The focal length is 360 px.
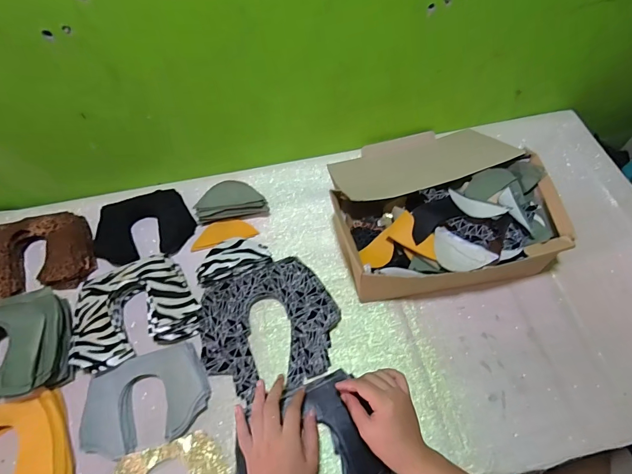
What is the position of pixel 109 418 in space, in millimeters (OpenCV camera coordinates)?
(-267, 238, 496)

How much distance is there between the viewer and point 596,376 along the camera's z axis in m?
0.484

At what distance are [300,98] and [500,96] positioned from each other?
0.405 m

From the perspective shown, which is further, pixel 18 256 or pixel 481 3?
pixel 18 256

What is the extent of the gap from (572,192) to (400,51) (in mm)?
410

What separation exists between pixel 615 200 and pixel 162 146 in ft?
2.686

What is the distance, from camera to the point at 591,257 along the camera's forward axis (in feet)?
1.872

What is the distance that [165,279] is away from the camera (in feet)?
1.858

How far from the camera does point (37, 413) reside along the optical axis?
0.507 metres

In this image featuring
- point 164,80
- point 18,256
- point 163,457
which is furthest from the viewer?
point 18,256

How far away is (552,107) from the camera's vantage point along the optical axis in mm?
737

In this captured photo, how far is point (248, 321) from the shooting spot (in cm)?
56.2

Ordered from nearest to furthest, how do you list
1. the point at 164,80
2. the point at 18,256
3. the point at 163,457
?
the point at 163,457 < the point at 164,80 < the point at 18,256

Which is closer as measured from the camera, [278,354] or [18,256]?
[278,354]

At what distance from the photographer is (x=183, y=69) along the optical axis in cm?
54.3

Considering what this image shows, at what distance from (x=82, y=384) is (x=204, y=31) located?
0.528 metres

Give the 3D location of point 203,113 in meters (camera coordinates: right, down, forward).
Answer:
(-0.180, -0.201, 0.602)

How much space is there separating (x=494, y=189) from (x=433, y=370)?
31.0 cm

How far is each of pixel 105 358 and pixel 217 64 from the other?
1.459 feet

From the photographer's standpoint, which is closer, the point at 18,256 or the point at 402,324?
the point at 402,324

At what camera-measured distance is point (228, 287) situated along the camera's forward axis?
1.881 ft

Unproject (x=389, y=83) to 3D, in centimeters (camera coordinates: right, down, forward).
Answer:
(12.8, -26.2, 59.8)

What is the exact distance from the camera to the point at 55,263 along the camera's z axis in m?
0.623
